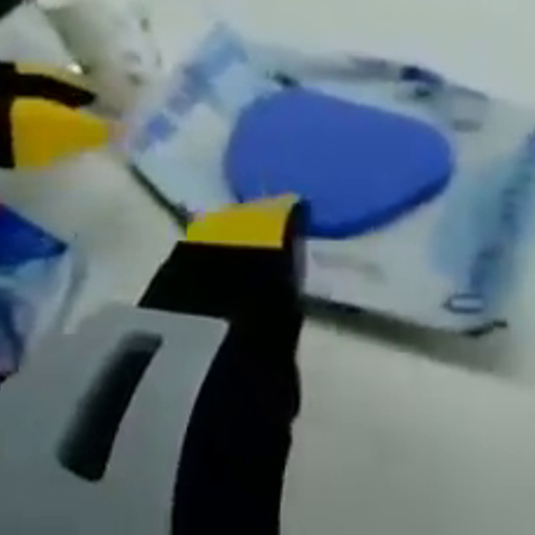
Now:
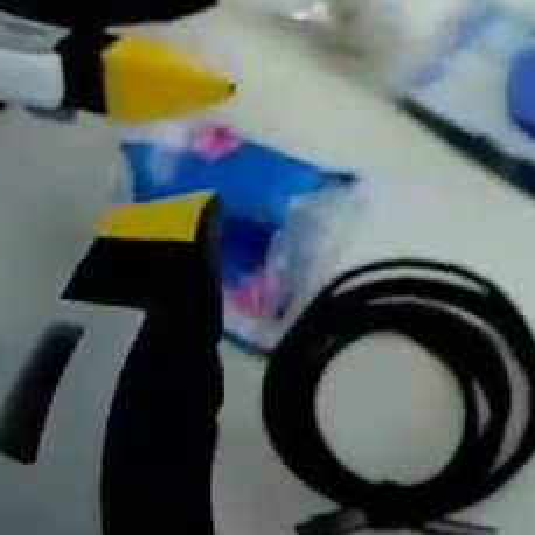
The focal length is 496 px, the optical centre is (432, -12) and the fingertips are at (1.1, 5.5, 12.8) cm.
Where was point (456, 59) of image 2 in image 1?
[191, 113]
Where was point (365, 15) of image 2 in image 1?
[105, 66]
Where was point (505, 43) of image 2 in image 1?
[241, 90]
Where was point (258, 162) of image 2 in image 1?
[6, 228]
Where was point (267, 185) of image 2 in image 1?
[4, 254]
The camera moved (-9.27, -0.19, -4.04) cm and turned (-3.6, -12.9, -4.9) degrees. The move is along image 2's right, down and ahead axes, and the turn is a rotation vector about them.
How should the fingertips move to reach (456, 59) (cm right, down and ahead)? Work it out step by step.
Same point in image 1: (191, 113)
Lens distortion: too large to triangulate
Depth ≈ 30.1 cm
Right of the camera = (x - centre x) · depth / focal length = (456 - 432) · 30.1 / 496 = 1.5 cm
Down from the camera = (y - centre y) · depth / focal length = (59 - (-12)) · 30.1 / 496 = 4.3 cm
From the fingertips = (right, down, depth) - fingertips = (1.5, 4.3, 30.1) - (1.1, 5.5, 12.8) = (0.4, -1.2, 17.3) cm
Between the fingers? no
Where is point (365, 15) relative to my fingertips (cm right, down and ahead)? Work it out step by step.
Same point in image 1: (105, 66)
Lens distortion: too large to triangulate
Depth ≈ 31.7 cm
Right of the camera = (x - centre x) · depth / focal length = (365 - 432) · 31.7 / 496 = -4.3 cm
Down from the camera = (y - centre y) · depth / focal length = (15 - (-12)) · 31.7 / 496 = 1.7 cm
From the fingertips = (right, down, depth) - fingertips = (-4.3, 1.7, 31.7) - (1.1, 5.5, 12.8) = (-5.4, -3.8, 18.9) cm
Between the fingers? no
